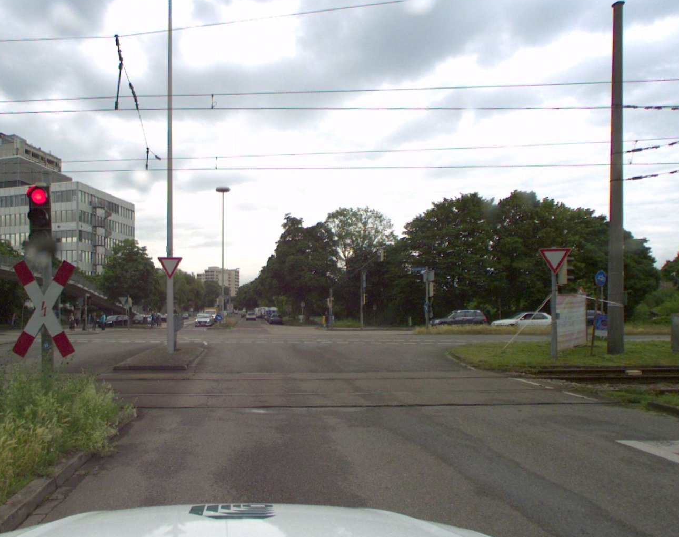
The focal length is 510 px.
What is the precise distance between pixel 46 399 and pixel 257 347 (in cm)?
1455

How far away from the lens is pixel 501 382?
11733 millimetres

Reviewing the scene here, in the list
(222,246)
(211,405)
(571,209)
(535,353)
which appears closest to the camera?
(211,405)

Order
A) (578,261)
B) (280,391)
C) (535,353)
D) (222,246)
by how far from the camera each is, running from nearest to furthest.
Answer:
(280,391), (535,353), (222,246), (578,261)

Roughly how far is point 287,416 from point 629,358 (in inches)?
539

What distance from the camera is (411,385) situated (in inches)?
433

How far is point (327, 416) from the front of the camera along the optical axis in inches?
292

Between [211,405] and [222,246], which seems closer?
[211,405]

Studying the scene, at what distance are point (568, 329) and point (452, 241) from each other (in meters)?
38.9

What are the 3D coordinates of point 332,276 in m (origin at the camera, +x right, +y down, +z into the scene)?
(-1.43, 1.06, 66.95)

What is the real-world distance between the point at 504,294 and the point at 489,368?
46207 millimetres

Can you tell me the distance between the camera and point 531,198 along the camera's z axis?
5981 cm

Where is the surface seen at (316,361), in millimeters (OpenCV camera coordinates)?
(-767, 2664, 14835)

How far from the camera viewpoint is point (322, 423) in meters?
6.73

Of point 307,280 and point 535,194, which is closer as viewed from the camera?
point 535,194

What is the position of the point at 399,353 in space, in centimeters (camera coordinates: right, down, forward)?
(183, 281, 1767)

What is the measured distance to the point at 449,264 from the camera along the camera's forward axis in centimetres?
5461

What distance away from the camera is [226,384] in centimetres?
1039

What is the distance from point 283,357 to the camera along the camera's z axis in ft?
52.5

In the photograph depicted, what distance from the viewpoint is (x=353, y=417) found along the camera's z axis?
7.39 meters

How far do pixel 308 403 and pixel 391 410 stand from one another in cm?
137

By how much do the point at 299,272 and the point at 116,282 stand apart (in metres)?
24.3

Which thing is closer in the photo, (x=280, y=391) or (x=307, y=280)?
(x=280, y=391)
